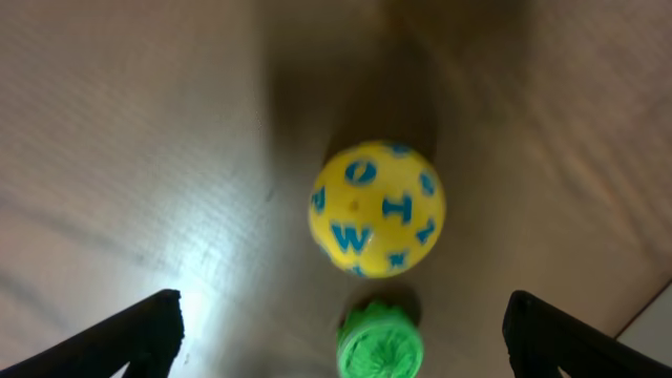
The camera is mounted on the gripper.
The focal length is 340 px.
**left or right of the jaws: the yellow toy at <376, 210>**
right

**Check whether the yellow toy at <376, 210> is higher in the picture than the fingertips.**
yep

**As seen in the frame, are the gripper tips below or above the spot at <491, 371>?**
above

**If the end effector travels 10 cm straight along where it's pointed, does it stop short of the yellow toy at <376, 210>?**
nope

